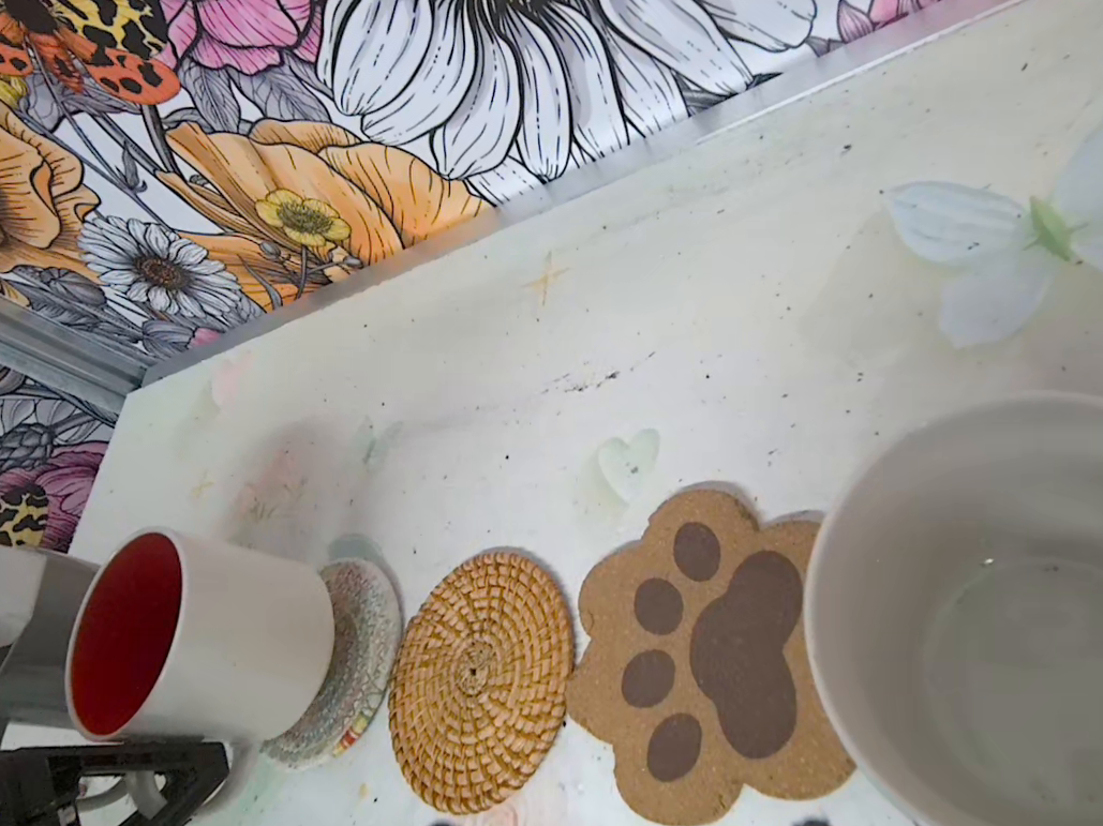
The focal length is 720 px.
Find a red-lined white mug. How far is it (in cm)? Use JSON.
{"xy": [204, 634], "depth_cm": 29.9}
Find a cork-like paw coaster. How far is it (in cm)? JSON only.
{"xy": [689, 684], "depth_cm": 27.2}
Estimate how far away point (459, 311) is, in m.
0.455
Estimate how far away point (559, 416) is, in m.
0.372
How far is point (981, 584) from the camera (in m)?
0.217
